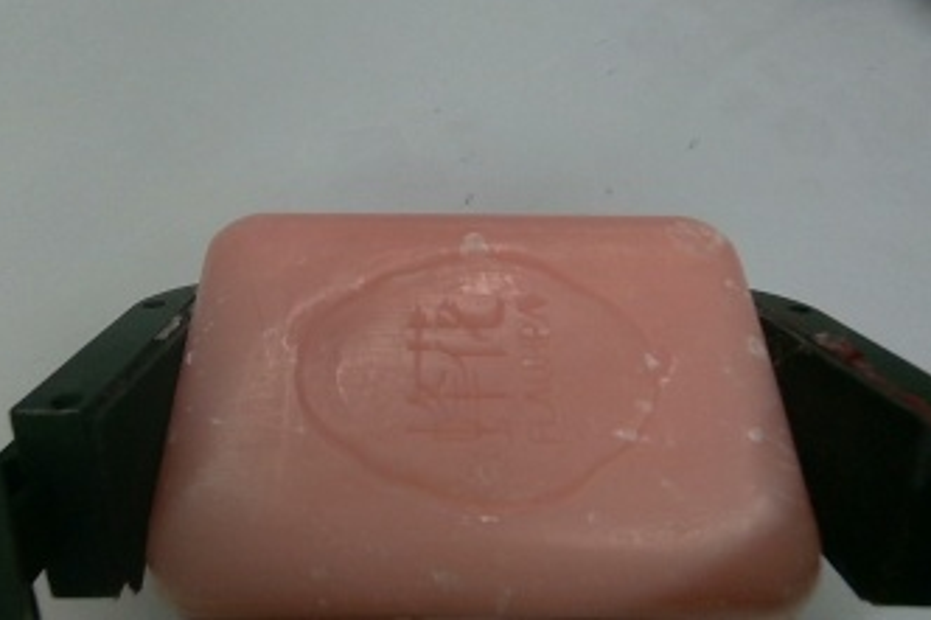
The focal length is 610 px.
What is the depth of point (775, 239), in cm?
12.4
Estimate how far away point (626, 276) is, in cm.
7.7
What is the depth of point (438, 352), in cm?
7.2
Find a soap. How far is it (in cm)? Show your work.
Pixel: (483, 413)
Edges: (172, 418), (786, 418)
Size in pixels = 786 − 172 = 614 px
Actual size ≈ 7.2 cm
Distance from the camera = focal length × actual size ÷ size in pixels = 610 × 7.2 ÷ 614 = 7.2 cm
